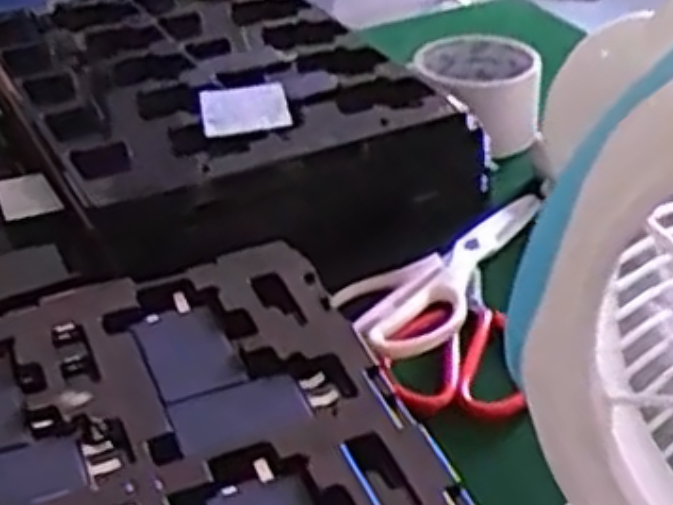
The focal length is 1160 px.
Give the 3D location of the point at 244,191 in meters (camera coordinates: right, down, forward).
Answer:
(-0.051, -0.034, 0.636)

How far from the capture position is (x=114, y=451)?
48.1 cm

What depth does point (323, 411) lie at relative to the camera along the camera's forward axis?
0.498 m

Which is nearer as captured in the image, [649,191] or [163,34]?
[649,191]

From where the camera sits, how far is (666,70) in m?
0.353

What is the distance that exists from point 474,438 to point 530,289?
0.486ft

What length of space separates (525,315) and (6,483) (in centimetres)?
21.5

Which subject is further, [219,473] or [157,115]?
[157,115]

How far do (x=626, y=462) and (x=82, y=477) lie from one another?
8.44 inches

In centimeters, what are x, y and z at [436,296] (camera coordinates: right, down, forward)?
(5.4, 2.4, 62.9)

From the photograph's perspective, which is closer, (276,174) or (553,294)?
(553,294)

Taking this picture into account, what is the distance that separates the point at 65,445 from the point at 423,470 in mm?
150

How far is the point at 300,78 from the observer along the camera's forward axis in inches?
29.31

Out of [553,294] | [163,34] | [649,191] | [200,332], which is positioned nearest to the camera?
[649,191]

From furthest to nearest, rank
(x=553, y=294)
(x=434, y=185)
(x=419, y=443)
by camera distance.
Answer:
(x=434, y=185) → (x=419, y=443) → (x=553, y=294)

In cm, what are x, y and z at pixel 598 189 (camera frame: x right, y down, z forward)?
(8.4, -2.0, 37.2)

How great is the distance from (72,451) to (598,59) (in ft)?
0.863

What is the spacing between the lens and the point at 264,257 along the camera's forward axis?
57.8cm

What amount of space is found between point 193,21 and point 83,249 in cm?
24.7

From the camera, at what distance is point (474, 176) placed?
70.4cm

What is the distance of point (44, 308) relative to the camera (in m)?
0.554

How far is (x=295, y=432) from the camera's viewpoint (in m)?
0.484

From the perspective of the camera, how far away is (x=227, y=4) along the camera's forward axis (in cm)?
86.6
